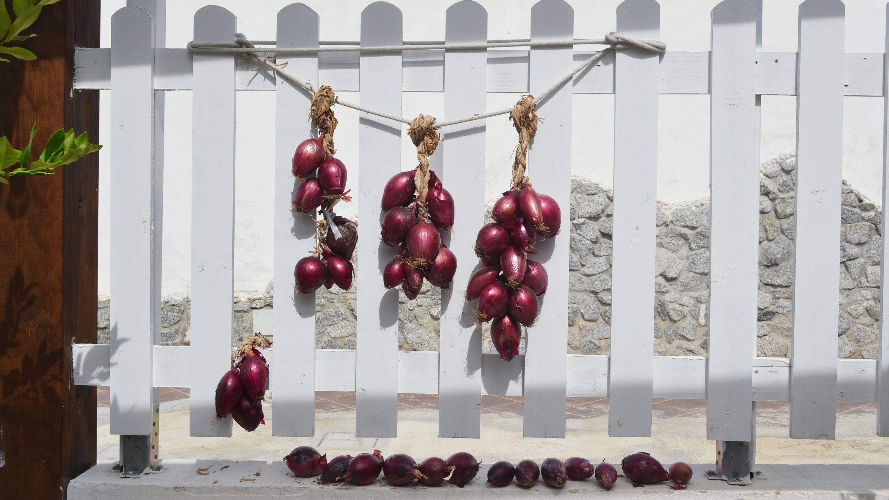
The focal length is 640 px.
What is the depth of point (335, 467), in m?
1.805
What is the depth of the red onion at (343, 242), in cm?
178.5
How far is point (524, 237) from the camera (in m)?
1.691
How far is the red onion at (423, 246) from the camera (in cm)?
165.2
